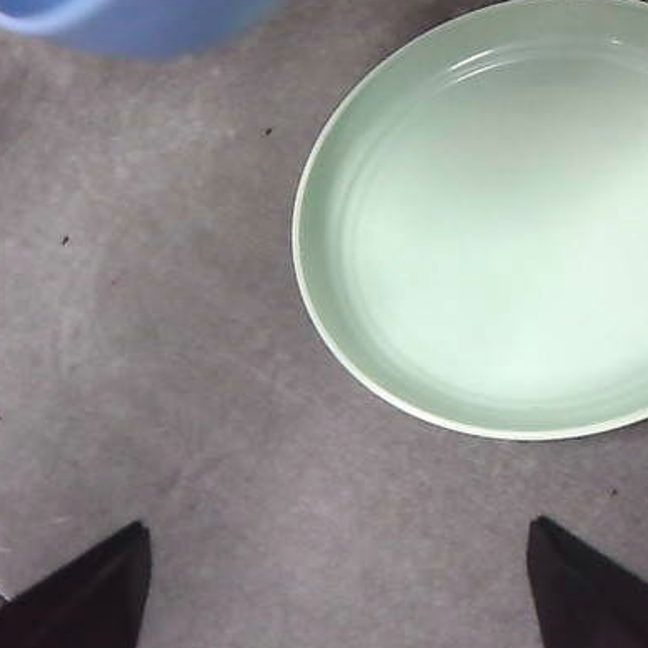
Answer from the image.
Move the jaws to point at the green plate at 555,204: how far each way (inches)? Just the number. Positive means right and up.
+3.7, +0.8

Forward gap along the gripper's pointing direction between gripper tips and the green plate at 555,204 (inches)? Just the number.
8.7

how much to nudge the hand left or right for the blue bowl at 149,12
[inches] Just the number. Count right as positive.
-2.2

